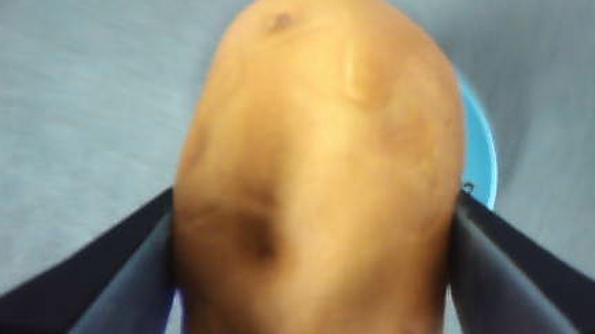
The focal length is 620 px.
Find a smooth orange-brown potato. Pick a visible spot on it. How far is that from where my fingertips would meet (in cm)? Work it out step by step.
Where the fingertips would meet: at (319, 202), depth ≈ 13.4 cm
Smooth orange-brown potato: at (323, 183), depth ≈ 9.6 cm
Forward = object depth - fingertip depth = 9.6 - 13.4 = -3.8 cm
Right of the fingertips ≈ 0.1 cm
Down from the fingertips ≈ -1.0 cm
Total distance = sqrt(forward^2 + right^2 + down^2) = sqrt((-3.8)^2 + 0.1^2 + (-1.0)^2) = 3.9 cm
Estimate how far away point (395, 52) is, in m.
0.108
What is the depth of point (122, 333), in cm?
9.4
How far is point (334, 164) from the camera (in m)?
0.097
